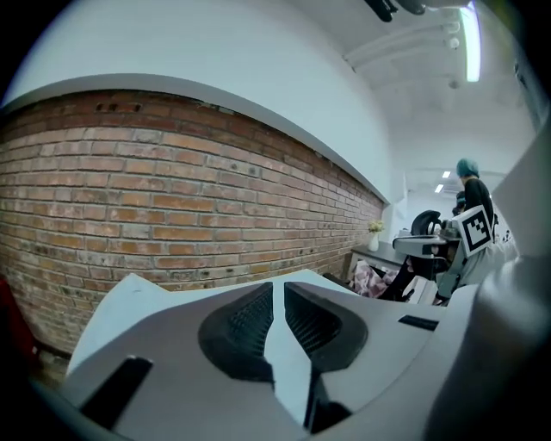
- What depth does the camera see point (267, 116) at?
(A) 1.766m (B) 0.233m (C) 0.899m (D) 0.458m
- D
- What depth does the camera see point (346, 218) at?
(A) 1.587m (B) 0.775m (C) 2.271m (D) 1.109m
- D
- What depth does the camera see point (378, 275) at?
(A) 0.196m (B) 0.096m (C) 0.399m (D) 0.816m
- D
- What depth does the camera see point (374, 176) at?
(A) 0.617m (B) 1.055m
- B
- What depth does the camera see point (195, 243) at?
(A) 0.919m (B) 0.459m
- B
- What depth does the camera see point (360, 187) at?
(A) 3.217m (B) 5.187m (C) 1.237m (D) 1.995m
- C
